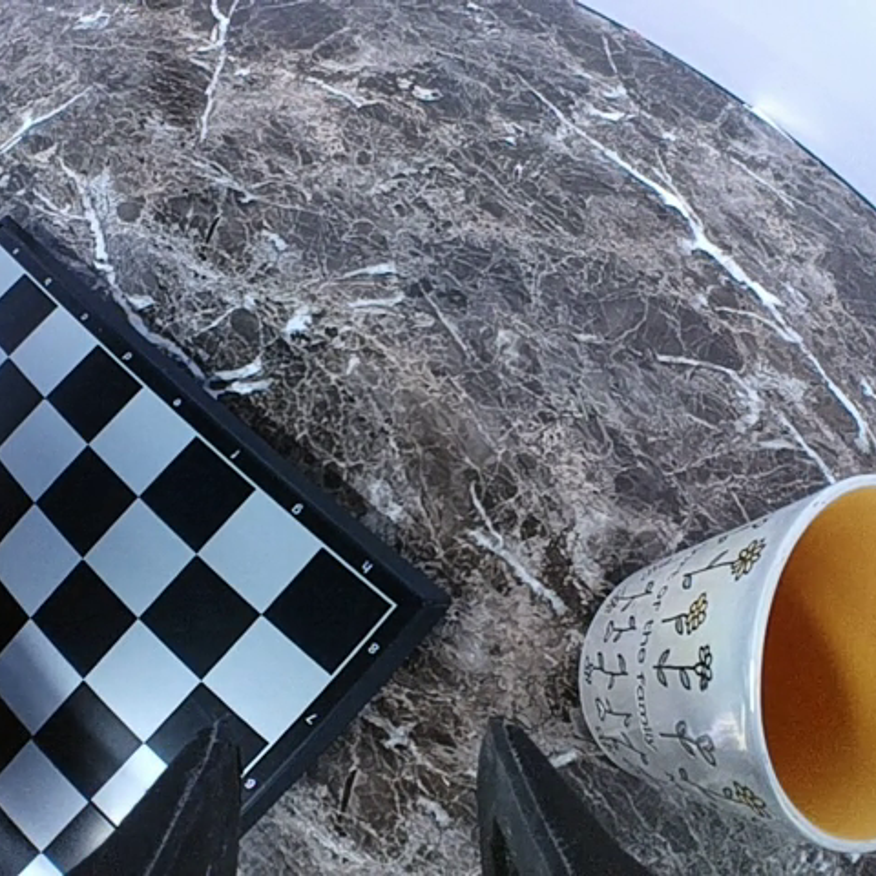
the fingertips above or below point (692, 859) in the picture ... above
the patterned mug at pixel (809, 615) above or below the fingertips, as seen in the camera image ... above
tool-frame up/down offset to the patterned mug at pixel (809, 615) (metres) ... 0.03 down
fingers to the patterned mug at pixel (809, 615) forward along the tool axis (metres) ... 0.05
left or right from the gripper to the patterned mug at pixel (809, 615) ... right
